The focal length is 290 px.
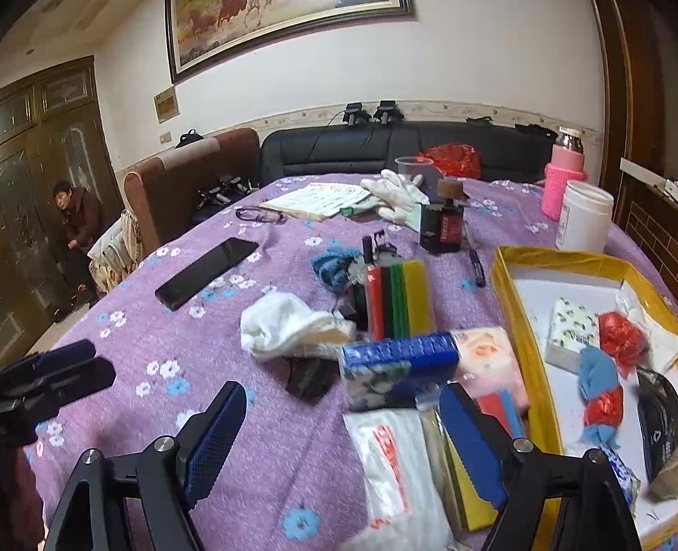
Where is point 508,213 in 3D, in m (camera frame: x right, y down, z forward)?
(0.314, -0.123, 0.463)

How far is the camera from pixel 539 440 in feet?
0.41

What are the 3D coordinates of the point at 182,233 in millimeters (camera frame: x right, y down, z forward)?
(-832, -244, 1370)

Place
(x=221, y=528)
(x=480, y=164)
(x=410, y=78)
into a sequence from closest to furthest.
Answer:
1. (x=221, y=528)
2. (x=480, y=164)
3. (x=410, y=78)

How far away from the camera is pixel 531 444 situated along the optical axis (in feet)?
0.20

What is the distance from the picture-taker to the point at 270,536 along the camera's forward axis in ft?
0.37

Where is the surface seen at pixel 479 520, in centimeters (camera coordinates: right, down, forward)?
(7.6, 12.7, 9.7)

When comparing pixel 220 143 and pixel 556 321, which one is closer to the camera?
pixel 556 321

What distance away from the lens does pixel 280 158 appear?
1633 millimetres

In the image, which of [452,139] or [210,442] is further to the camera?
[452,139]

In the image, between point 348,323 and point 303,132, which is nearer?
point 348,323

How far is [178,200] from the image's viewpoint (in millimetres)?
1308

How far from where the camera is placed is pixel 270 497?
0.449 feet

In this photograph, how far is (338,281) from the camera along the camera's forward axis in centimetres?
28.5

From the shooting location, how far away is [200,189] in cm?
143.6

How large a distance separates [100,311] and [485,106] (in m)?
1.86

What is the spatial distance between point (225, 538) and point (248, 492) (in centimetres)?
3.8

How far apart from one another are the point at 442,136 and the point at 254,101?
1.30 meters

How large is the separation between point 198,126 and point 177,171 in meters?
1.02

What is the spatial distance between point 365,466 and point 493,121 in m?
1.79

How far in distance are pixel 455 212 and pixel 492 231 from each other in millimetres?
117

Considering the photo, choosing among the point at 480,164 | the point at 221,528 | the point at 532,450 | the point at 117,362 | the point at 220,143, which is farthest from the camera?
the point at 220,143

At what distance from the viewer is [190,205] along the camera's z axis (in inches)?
54.60
